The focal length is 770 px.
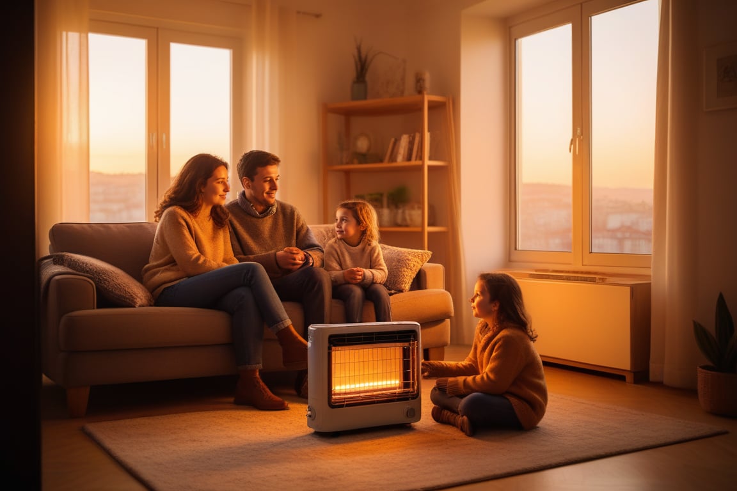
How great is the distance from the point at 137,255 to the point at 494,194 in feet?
8.15

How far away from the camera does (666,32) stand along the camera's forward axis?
3.65 meters

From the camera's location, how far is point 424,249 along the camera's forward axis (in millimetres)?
4797

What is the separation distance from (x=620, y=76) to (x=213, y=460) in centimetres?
318

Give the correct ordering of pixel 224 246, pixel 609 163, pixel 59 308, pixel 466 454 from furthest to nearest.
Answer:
pixel 609 163 → pixel 224 246 → pixel 59 308 → pixel 466 454

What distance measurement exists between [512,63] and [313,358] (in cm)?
322

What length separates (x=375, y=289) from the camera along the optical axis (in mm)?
3531

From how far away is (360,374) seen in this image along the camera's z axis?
8.64ft

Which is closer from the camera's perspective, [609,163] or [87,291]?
[87,291]

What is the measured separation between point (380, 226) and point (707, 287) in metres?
2.19

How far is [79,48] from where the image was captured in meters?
4.20

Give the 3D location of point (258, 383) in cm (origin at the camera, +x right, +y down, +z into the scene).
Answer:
(-45, 56, 309)

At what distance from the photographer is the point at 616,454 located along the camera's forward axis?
241 cm

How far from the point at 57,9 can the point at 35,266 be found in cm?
345

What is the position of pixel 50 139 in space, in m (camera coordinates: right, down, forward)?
(-1.70, -0.57, 4.11)

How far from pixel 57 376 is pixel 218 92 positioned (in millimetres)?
2557

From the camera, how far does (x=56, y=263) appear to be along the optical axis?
3.23 m

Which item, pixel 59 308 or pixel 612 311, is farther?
pixel 612 311

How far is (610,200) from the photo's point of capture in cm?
440

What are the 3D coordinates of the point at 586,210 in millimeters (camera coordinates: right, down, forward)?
(1291, -210, 4543)

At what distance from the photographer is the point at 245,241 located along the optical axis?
11.9 ft

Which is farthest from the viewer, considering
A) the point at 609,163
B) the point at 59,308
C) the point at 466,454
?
the point at 609,163

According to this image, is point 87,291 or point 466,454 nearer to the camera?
point 466,454
